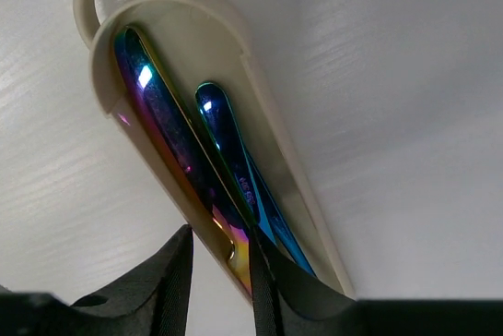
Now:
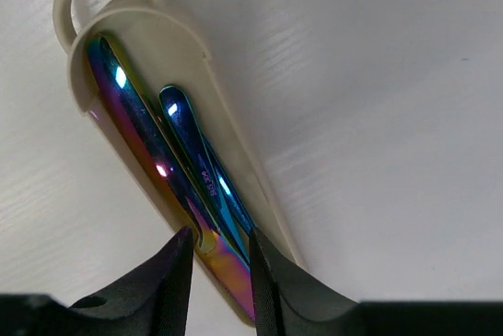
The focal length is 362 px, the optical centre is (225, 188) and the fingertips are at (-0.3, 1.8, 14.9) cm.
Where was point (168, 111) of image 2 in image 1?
[204, 111]
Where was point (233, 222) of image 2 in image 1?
[273, 235]
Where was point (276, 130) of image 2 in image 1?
[329, 141]
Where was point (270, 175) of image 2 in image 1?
[316, 189]
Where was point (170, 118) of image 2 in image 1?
[207, 119]
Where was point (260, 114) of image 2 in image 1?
[311, 121]
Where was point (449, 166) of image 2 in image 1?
out of view
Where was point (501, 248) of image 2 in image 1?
out of view
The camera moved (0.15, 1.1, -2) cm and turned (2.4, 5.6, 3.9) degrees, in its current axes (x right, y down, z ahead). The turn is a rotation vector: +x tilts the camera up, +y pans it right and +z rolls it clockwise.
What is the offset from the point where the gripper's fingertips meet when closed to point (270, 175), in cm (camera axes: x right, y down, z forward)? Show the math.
Same point in image 1: (316, 189)
Lens distortion: small
Corrected for the turn = (316, 189) rotated by (-2.4, -5.6, -3.9) degrees = (280, 199)
Parallax in y = 199 - 175 = 24 px
Pixels from centre = 199 - 188 = 11 px
Depth = (focal length * move down - pixels from centre * move ahead) / parallax = (362 * 1.1 - 11 * (-2)) / 24 = (398.2 - (-22)) / 24 = 420.2 / 24 = 17.5 cm
Right of the camera = (x - centre x) * depth / focal length = (270 - 225) * 17.5 / 362 = 2.2 cm
Down from the camera = (y - centre y) * depth / focal length = (175 - 188) * 17.5 / 362 = -0.6 cm
From the fingertips = (right, down, depth) - fingertips = (2.2, -0.6, 17.5) - (-0.3, 1.8, 14.9) = (2.5, -2.4, 2.6) cm
Between the fingers? no
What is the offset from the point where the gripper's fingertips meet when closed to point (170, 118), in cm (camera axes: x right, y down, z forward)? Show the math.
Same point in image 1: (207, 119)
Lens distortion: small
Corrected for the turn = (207, 119) rotated by (-2.4, -5.6, -3.9) degrees = (167, 137)
Parallax in y = 137 - 118 = 19 px
Pixels from centre = 137 - 188 = -51 px
Depth = (focal length * move down - pixels from centre * move ahead) / parallax = (362 * 1.1 - (-51) * (-2)) / 19 = (398.2 - 102) / 19 = 296.2 / 19 = 15.6 cm
Right of the camera = (x - centre x) * depth / focal length = (170 - 225) * 15.6 / 362 = -2.4 cm
Down from the camera = (y - centre y) * depth / focal length = (118 - 188) * 15.6 / 362 = -3.0 cm
From the fingertips = (right, down, depth) - fingertips = (-2.4, -3.0, 15.6) - (-0.3, 1.8, 14.9) = (-2.1, -4.8, 0.7) cm
Between the fingers? no
